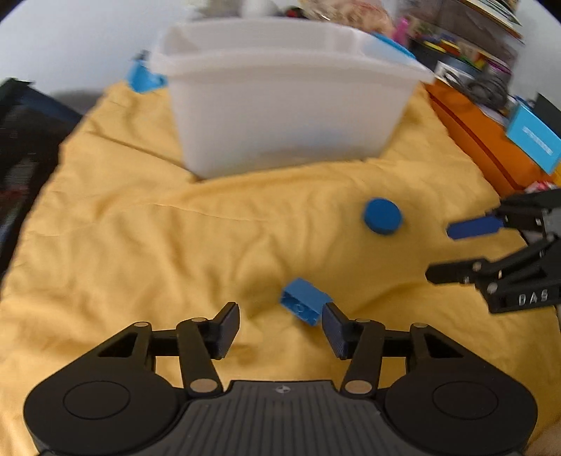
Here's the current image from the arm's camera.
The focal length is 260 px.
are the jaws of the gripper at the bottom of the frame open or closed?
The jaws are open.
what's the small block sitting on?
the table surface
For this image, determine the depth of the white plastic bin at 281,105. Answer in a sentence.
Along the camera's viewing axis, the white plastic bin at 281,105 is 191 mm out.
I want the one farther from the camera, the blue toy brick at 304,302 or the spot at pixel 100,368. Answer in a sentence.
Of the blue toy brick at 304,302 and the spot at pixel 100,368, the one farther from the camera is the blue toy brick at 304,302.
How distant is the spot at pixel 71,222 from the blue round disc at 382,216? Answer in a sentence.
The blue round disc at 382,216 and the spot at pixel 71,222 are 296 mm apart.
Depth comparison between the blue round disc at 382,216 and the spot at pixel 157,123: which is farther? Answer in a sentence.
Of the two, the blue round disc at 382,216 and the spot at pixel 157,123, the farther is the spot at pixel 157,123.
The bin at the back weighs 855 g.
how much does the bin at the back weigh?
The bin weighs 855 g.
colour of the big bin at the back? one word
White
